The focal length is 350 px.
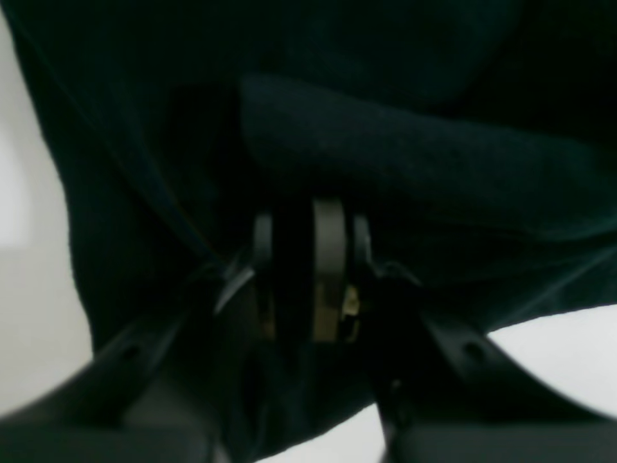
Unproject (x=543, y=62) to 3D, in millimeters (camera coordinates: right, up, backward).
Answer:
(74, 53, -110)

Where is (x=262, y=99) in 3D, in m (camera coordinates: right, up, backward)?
(-0.012, 0.036, -0.095)

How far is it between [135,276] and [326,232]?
61 millimetres

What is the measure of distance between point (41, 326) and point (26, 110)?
2.90 inches

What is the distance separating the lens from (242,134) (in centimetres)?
9.6

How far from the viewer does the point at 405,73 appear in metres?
0.107

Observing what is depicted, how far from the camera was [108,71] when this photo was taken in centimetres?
9.3

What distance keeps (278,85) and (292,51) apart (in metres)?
0.011

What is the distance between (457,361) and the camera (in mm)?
61

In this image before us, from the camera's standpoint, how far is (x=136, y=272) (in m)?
0.107

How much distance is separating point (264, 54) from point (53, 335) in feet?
0.396

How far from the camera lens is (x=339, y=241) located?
0.304ft

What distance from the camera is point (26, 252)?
11.5cm

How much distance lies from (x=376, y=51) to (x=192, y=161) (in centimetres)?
6.4

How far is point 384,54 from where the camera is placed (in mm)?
104

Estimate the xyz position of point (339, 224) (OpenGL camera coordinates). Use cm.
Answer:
(0.8, 0.2, -9.4)

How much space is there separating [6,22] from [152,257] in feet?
0.257

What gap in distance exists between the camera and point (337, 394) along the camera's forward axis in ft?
0.391
